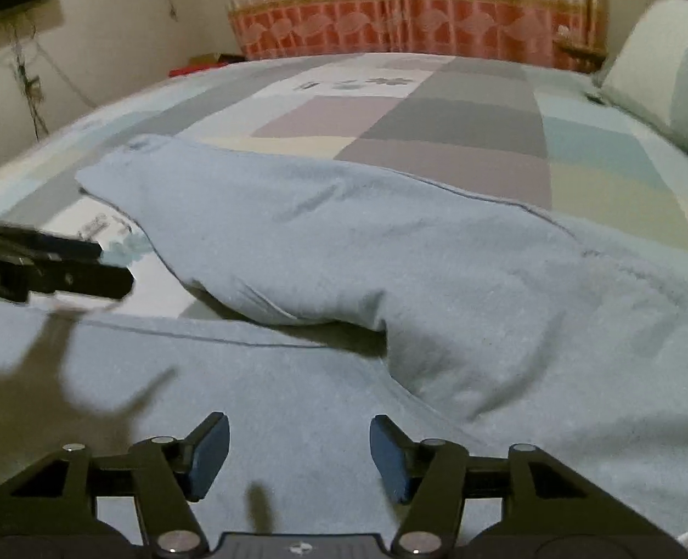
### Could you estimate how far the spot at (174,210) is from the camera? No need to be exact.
~15 in.

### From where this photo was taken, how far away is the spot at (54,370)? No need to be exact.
~8 in.

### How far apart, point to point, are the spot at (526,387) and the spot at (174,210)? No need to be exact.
~13 in.

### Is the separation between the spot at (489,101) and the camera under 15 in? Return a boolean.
False

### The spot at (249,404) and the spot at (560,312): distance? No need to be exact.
~7 in.

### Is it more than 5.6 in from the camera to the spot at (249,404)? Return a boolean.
True

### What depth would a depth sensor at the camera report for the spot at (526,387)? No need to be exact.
~7 in.

